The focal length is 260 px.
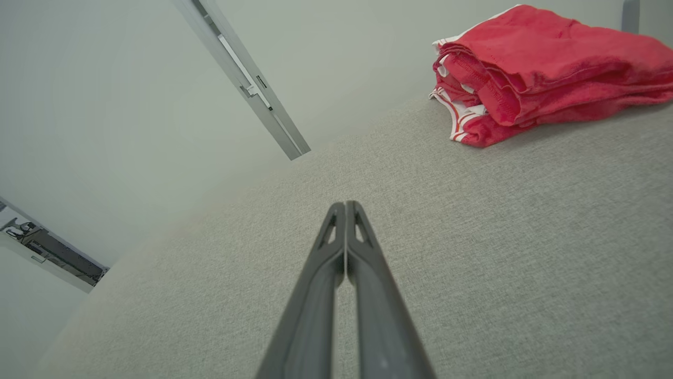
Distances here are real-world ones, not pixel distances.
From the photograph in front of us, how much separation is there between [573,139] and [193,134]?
849 mm

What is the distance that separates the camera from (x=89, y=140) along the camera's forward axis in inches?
30.23

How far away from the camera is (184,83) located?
0.694m

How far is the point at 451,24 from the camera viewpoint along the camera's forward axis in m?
0.634

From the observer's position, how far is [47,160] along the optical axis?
0.795 meters

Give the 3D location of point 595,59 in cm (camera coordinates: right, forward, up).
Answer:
(20.5, 19.1, 10.1)

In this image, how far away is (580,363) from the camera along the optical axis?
0.414 feet

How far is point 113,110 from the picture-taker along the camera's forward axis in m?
0.722

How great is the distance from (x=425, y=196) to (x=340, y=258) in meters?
0.193

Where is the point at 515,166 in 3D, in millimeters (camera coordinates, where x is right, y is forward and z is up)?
(160, 226, 20)

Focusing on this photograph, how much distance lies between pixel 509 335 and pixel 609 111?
21.2cm

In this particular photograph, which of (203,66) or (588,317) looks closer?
(588,317)

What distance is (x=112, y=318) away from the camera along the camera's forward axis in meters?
0.380

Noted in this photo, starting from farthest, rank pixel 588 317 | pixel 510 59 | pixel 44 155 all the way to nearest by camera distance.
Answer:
pixel 44 155, pixel 510 59, pixel 588 317

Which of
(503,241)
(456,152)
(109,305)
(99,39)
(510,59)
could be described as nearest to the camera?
(503,241)

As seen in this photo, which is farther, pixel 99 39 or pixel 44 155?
pixel 44 155

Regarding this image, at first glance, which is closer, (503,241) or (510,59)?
(503,241)

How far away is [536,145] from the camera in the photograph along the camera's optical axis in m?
0.231

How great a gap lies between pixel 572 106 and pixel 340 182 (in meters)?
0.241

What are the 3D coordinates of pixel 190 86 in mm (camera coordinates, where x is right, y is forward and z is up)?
(-394, 698, 279)

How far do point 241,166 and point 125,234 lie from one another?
58.0cm

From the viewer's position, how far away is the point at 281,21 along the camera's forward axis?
0.620 meters
